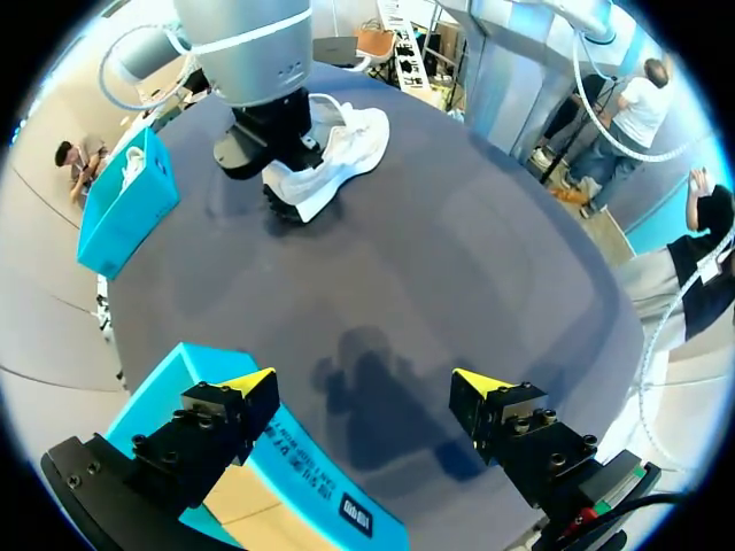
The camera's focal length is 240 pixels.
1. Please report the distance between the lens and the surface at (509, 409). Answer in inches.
2.6
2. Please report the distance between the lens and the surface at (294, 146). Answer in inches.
9.6
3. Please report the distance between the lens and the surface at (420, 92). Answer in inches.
66.8
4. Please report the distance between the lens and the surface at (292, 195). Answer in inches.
12.8
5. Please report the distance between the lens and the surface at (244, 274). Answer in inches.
14.1
